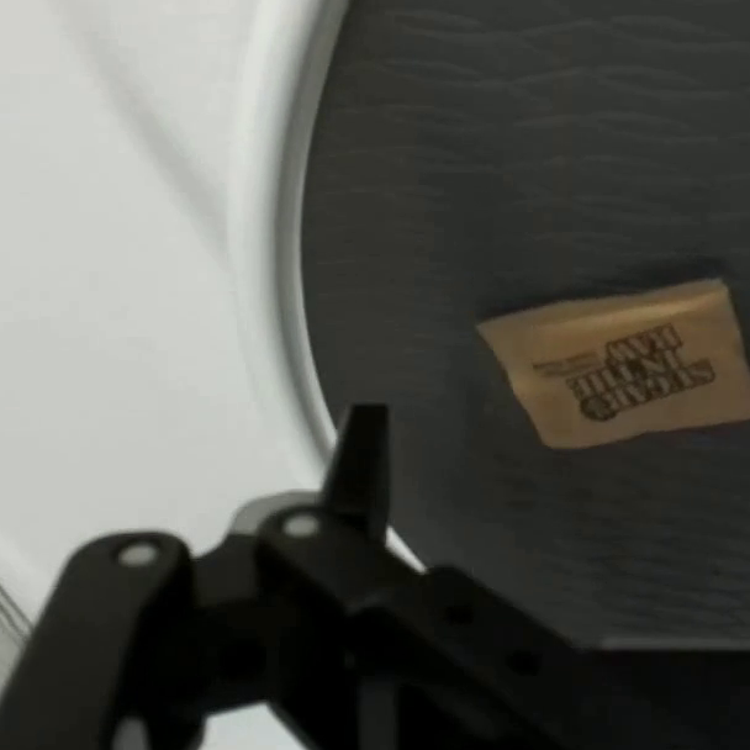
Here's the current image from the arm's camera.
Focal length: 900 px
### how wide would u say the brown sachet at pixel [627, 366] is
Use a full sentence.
The width across the brown sachet at pixel [627, 366] works out to 6.1 cm.

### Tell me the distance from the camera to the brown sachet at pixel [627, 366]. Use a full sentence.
The estimated depth of the brown sachet at pixel [627, 366] from the camera is 23.2 cm.

